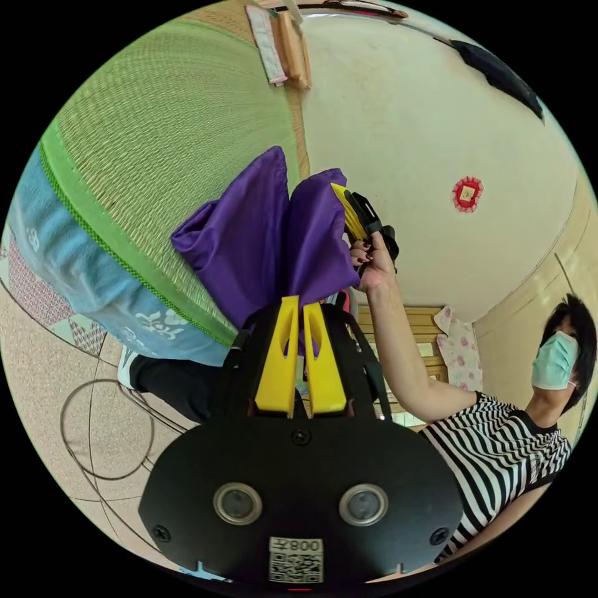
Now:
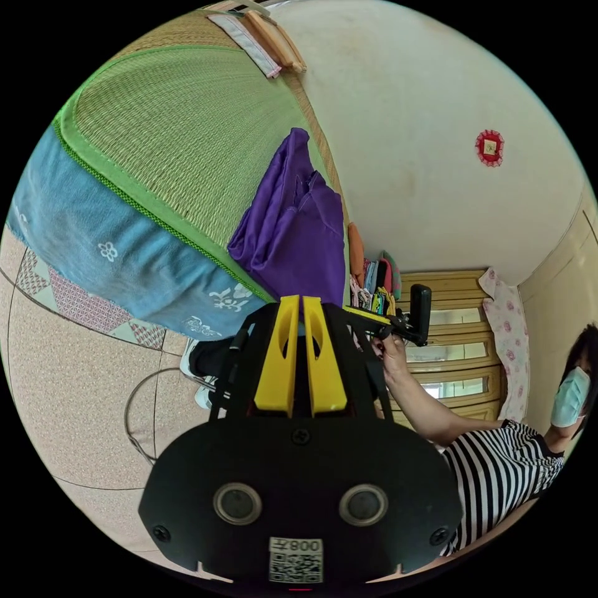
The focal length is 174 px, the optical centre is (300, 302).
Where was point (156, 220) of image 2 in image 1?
[73, 212]
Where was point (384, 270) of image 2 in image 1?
[342, 300]
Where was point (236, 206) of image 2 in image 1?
[185, 207]
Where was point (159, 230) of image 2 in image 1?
[75, 225]
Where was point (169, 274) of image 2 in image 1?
[88, 283]
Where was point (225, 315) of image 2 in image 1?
[158, 339]
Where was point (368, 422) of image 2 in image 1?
on the gripper
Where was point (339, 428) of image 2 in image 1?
on the gripper
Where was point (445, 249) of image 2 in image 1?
[404, 286]
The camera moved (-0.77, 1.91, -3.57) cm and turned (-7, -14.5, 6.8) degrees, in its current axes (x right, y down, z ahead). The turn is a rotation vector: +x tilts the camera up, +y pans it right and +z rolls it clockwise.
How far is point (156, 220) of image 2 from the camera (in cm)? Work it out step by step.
Same point in image 1: (73, 212)
Lens distortion: too large to triangulate
Depth by eye ≈ 8.5 cm
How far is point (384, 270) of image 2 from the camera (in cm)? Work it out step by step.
Same point in image 1: (342, 300)
Lens distortion: too large to triangulate
Depth by eye ≈ 128.9 cm
